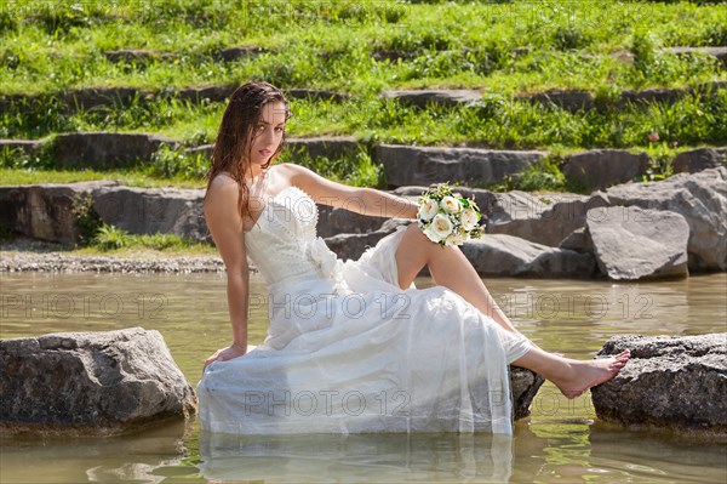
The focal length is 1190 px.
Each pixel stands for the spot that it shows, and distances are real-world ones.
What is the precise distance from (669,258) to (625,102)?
4166 mm

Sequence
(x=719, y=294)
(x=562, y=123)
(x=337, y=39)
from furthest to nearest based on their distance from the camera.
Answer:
(x=337, y=39) > (x=562, y=123) > (x=719, y=294)

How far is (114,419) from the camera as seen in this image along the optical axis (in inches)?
227

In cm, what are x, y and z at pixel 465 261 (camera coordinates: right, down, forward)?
(51, 10, 595)

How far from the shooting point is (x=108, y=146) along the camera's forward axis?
52.1ft

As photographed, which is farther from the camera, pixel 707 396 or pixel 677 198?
pixel 677 198

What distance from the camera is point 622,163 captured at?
1392 centimetres

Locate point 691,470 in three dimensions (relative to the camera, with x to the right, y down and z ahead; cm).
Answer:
(137, 95, 495)

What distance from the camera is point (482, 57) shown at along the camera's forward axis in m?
17.0

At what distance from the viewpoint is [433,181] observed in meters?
14.0

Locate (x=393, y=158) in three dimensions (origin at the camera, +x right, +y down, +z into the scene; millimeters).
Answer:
(359, -1011, 14344)

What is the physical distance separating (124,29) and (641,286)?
1121cm

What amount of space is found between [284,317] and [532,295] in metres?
5.18

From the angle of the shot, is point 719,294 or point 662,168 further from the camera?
point 662,168

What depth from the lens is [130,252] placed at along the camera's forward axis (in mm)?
13438

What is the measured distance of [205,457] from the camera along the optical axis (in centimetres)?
529

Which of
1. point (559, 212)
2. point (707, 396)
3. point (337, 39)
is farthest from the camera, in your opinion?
point (337, 39)

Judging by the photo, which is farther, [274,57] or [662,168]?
[274,57]

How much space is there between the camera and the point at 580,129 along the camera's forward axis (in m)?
14.9

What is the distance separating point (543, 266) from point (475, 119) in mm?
3703

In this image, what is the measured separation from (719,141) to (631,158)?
53.4 inches

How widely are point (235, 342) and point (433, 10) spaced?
1476 cm

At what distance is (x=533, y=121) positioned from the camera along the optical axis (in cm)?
1508
